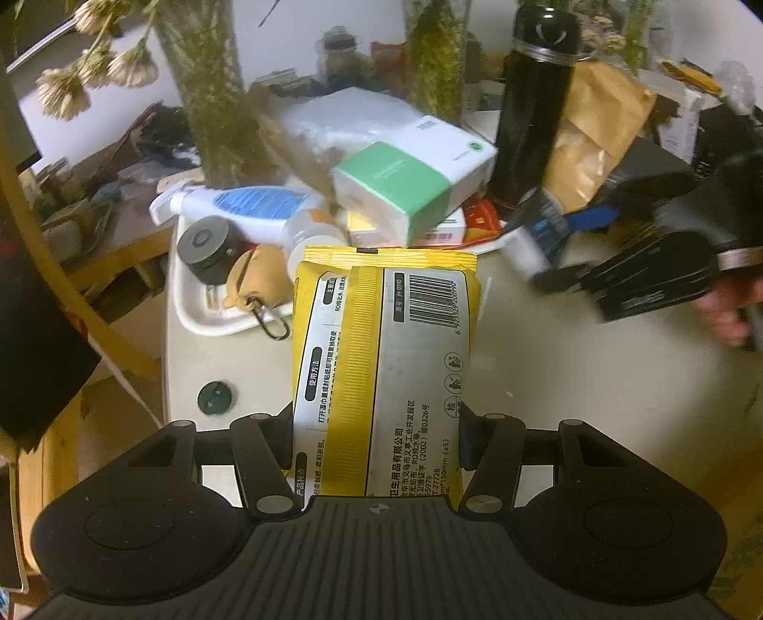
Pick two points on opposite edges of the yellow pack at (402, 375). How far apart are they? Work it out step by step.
Actual span ≈ 6.1 cm
Edge pixels: (293, 371), (463, 378)
Span in pixels = √((463 - 293)² + (378 - 371)²) = 170 px
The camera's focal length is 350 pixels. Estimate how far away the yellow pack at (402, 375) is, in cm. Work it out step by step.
Distance = focal length · actual span / span in pixels = 350 · 6.1 / 170 = 12.6 cm
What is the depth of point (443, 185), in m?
0.276
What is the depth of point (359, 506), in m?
0.061
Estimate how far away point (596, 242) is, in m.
0.357
